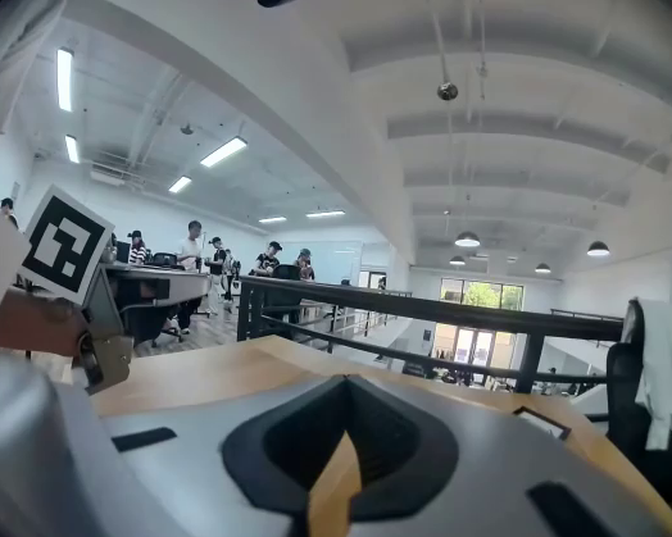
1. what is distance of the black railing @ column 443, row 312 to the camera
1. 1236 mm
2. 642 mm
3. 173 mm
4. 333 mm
2
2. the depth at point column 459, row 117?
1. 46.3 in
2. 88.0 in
2
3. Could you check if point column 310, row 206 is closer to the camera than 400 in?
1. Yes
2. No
1
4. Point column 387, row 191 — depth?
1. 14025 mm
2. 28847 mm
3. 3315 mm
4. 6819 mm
3
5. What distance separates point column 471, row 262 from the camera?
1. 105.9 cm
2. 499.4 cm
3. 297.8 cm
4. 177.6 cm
2
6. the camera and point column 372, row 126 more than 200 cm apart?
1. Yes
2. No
1
